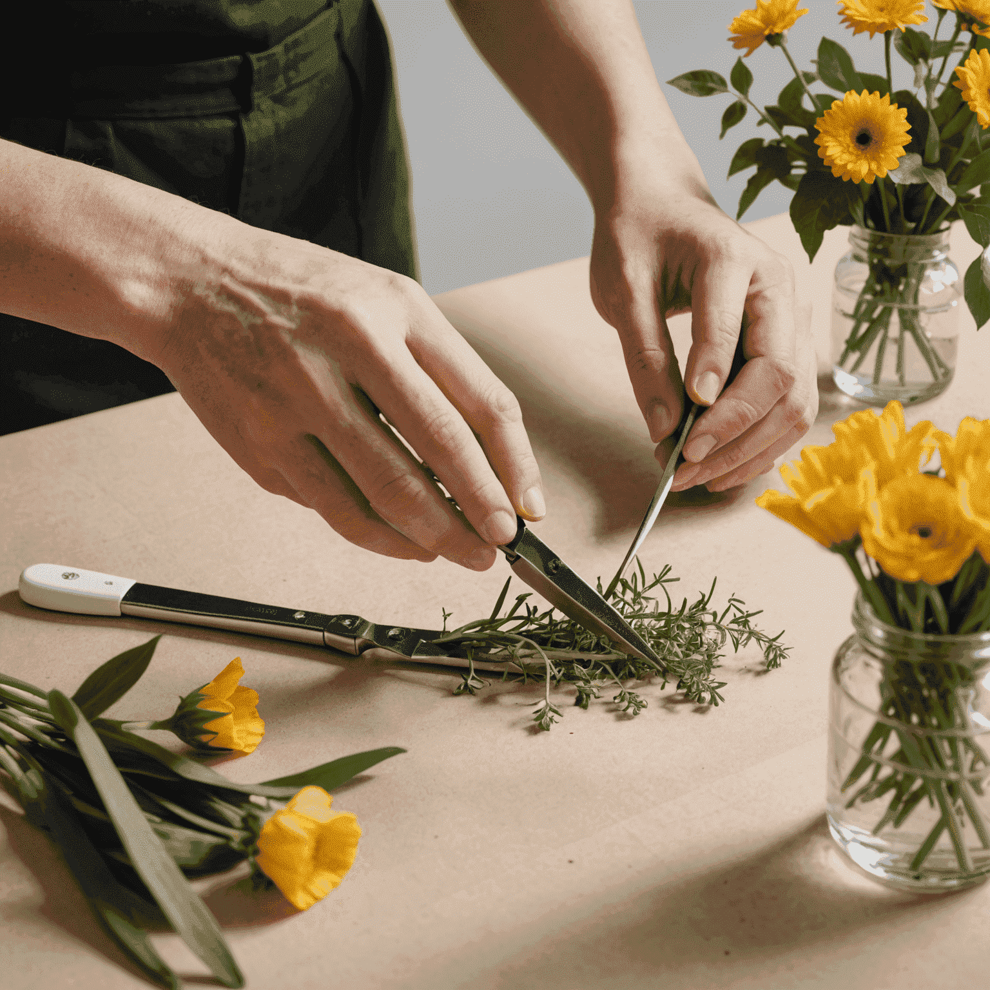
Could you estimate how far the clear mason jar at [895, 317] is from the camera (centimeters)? 88.5 centimeters
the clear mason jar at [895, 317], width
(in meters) 0.067 meters
